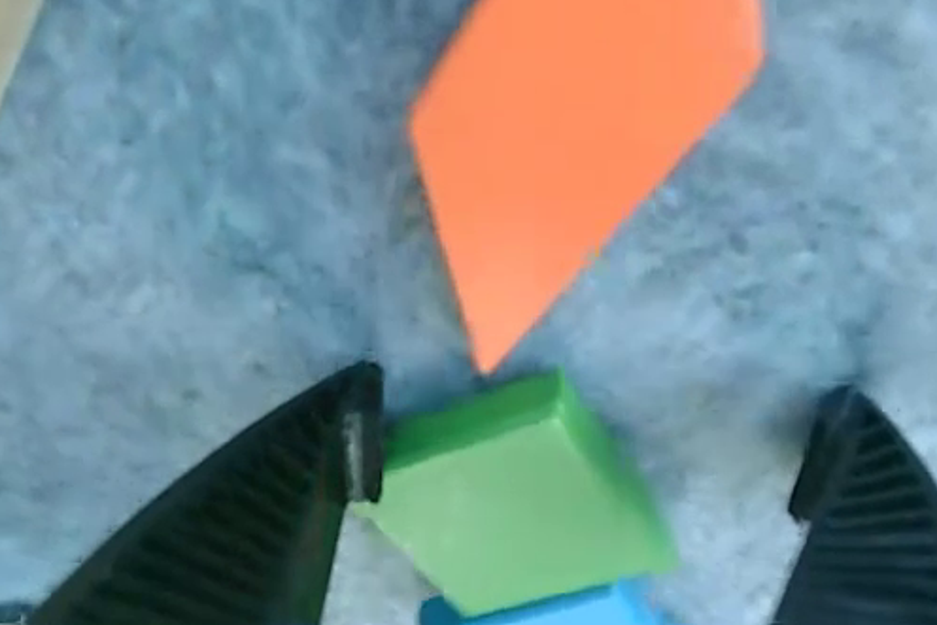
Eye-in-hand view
What's the distance to the green square from the camera position? Reply in plain English.
As far as I can tell, the green square is 0.121 metres from the camera.
Would you say the green square is wider than 0.089 metres? Return a boolean.
false
